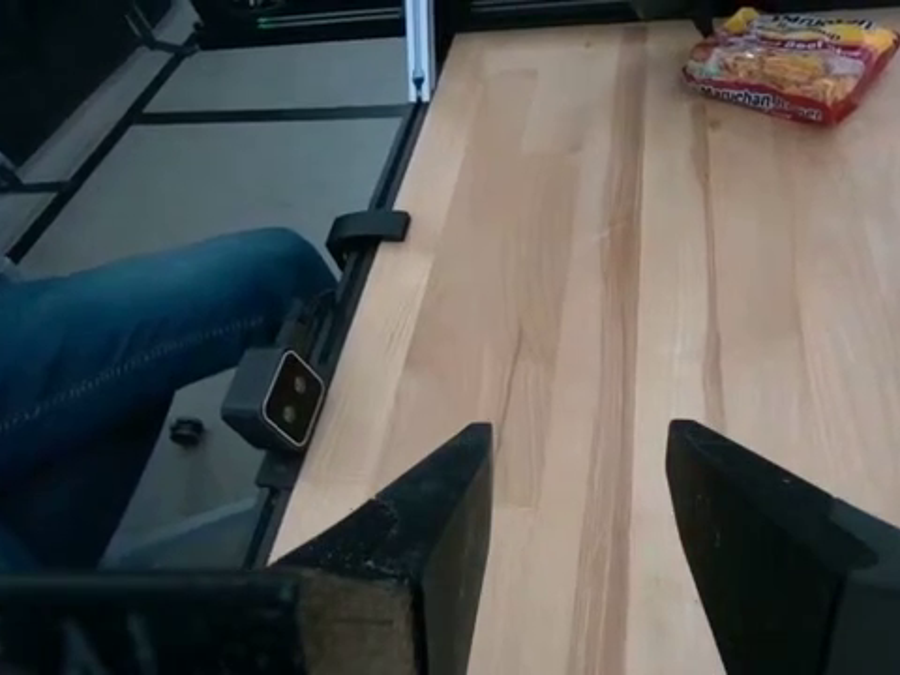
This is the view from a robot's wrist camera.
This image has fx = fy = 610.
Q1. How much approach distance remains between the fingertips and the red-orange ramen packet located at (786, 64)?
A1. About 38.6 cm.

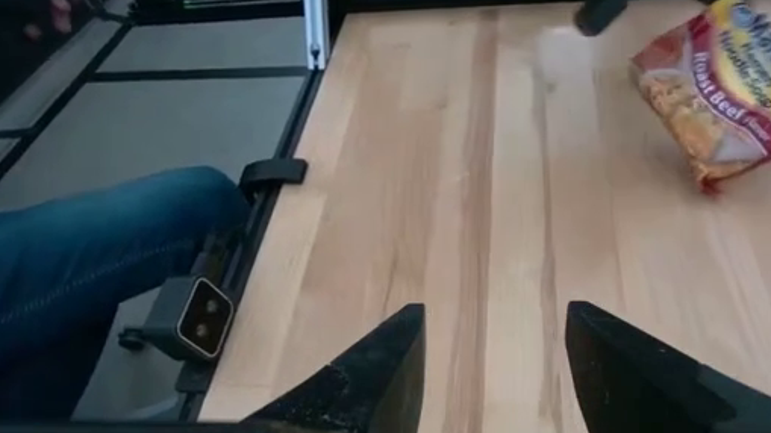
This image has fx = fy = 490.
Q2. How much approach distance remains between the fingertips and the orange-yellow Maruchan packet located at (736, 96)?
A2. About 25.2 cm.

